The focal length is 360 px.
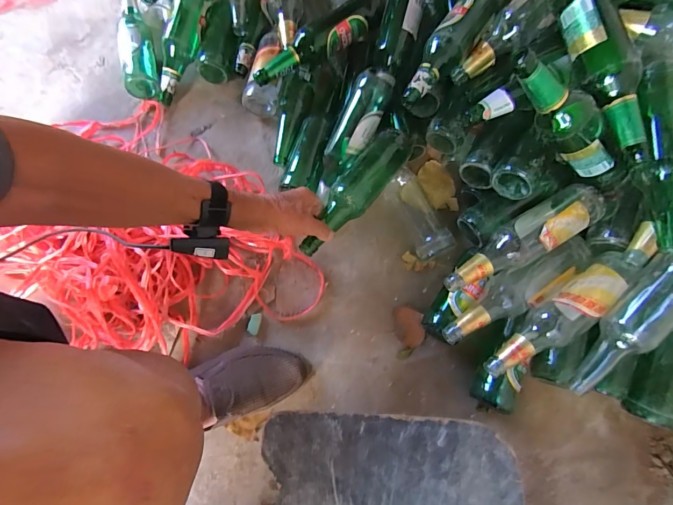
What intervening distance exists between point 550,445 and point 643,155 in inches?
17.96

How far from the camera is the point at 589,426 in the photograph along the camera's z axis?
0.597 m

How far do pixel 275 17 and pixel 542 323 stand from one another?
0.760 meters

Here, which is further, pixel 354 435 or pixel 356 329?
pixel 356 329

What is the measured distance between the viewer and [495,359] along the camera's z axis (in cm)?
53.2

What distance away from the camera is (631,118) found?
1.537 ft

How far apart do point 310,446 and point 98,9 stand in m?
1.038

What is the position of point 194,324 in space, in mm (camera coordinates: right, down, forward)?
(-248, 126, 636)

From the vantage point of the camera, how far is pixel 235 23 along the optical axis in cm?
73.1

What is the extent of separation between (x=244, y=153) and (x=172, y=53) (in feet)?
0.791

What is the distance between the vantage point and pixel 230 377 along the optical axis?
1.878 ft

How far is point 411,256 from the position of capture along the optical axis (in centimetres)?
67.9

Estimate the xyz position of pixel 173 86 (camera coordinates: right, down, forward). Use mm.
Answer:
(-337, -344, 753)

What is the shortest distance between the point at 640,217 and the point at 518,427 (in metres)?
0.375

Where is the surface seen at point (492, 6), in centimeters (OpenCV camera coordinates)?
(26.9, -42.4, 62.6)

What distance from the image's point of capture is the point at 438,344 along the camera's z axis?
64.8 centimetres

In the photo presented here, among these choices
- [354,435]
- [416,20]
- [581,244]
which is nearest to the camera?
[354,435]

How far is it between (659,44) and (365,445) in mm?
669

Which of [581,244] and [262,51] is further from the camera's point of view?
[262,51]

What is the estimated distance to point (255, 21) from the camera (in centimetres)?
77.0

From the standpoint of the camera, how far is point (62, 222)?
341 mm

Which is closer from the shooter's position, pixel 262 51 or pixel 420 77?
pixel 420 77

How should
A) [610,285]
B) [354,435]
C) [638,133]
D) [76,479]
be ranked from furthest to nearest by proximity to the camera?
[610,285], [638,133], [354,435], [76,479]
